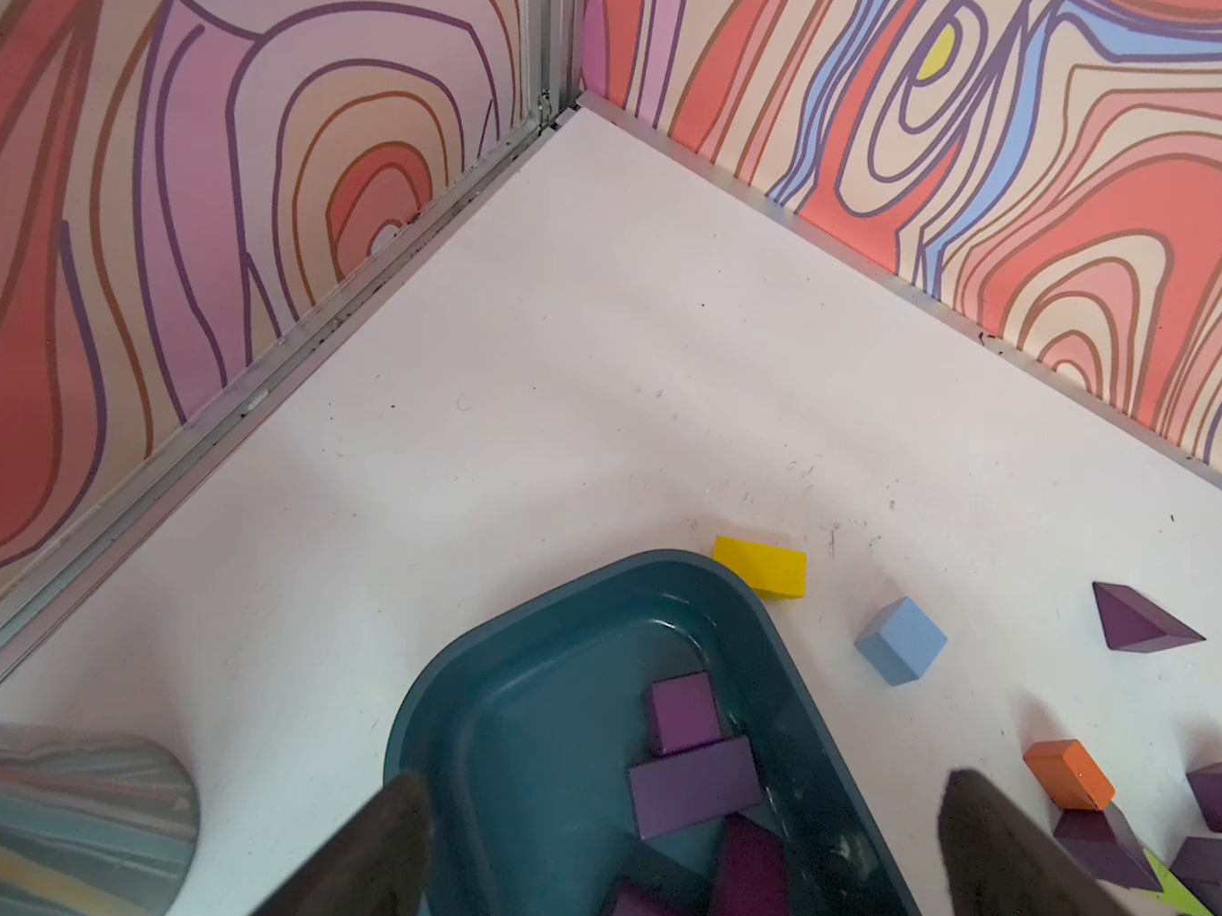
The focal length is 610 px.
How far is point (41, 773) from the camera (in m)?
0.192
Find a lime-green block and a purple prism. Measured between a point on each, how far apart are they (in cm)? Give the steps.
Lime-green block: pixel (1176, 893), depth ≈ 31.1 cm
Purple prism: pixel (695, 784), depth ≈ 28.6 cm
Offset across the image ≈ 25.7 cm
Depth offset = 31.1 - 28.6 = 2.5 cm
Straight-line distance = √(offset across the image² + depth offset²) = √(25.7² + 2.5²) = 25.8 cm
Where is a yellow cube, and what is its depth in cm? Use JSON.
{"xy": [773, 571], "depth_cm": 33.8}
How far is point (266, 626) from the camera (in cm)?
28.6
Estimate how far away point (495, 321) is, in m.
0.381
